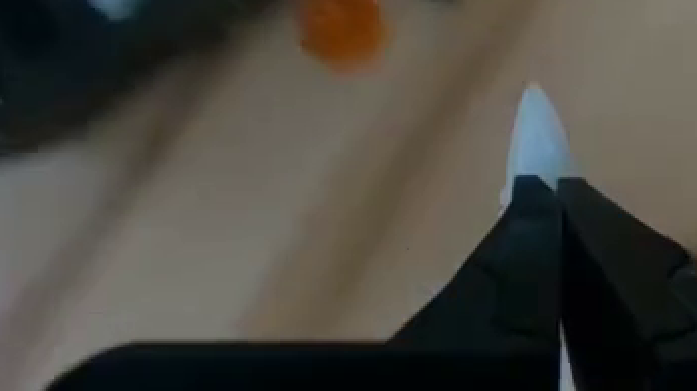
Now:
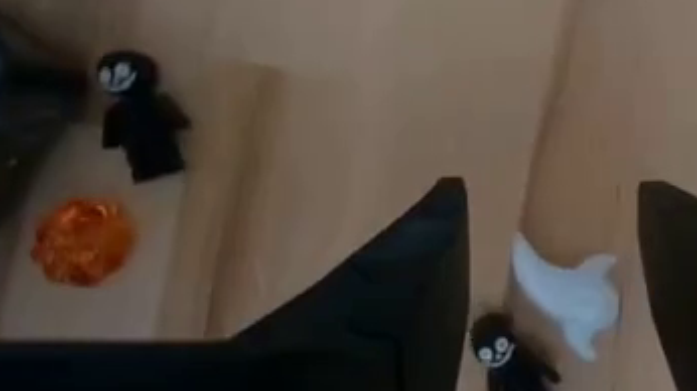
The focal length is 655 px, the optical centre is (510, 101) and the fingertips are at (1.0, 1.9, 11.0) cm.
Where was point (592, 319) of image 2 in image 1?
out of view
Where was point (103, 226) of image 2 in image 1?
[370, 16]
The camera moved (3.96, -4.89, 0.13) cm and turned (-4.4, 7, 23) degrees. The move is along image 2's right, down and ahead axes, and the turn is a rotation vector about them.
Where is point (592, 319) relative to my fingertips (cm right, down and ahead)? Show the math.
In image 1: out of view, so can't triangulate
Estimated depth ≈ 17.2 cm
Right of the camera = (x - centre x) × depth / focal length = (592 - 510) × 17.2 / 655 = 2.2 cm
Down from the camera = (y - centre y) × depth / focal length = (319 - 101) × 17.2 / 655 = 5.7 cm
From the fingertips = (right, down, depth) - fingertips = (2.2, 5.7, 17.2) - (1.0, 1.9, 11.0) = (1.2, 3.8, 6.2) cm
Between the fingers? no
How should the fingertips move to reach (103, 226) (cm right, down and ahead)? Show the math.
In image 1: (370, 16)
Lens distortion: small
With the camera's turn undone = (370, 16) rotated by (4.4, -7, -23) degrees = (250, 43)
Parallax in y = 43 - 226 = -183 px
Pixels from centre = 43 - 101 = -58 px
Depth = (focal length × move down - pixels from centre × move ahead) / parallax = (655 × (-4.89) - (-58) × 0.13) / (-183) = (-3202.95 - (-7.54)) / (-183) = -3195.41 / (-183) = 17.5 cm
Right of the camera ≈ -11.1 cm
Down from the camera ≈ 3.4 cm
From the fingertips = (right, down, depth) - fingertips = (-11.1, 3.4, 17.5) - (1.0, 1.9, 11.0) = (-12.1, 1.5, 6.5) cm
Between the fingers? no
